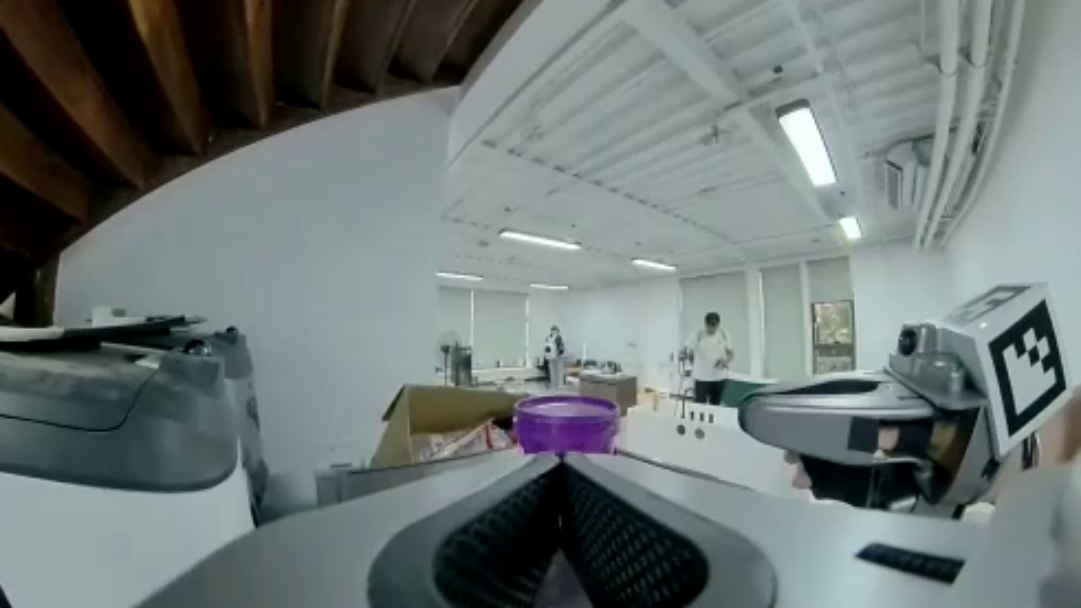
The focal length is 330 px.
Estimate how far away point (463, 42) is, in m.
1.465
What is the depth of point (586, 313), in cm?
582.2
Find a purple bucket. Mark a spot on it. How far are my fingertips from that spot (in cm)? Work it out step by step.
Where the fingertips would meet: at (577, 437), depth ~ 11.0 cm
Purple bucket: at (566, 424), depth ~ 43.7 cm
Ahead = object depth - fingertip depth = 43.7 - 11.0 = 32.7 cm
Right of the fingertips ~ 0.8 cm
Down from the fingertips ~ 13.8 cm
Straight-line distance = sqrt(ahead**2 + right**2 + down**2) = sqrt(32.7**2 + 0.8**2 + 13.8**2) = 35.5 cm
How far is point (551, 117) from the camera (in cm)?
223.9
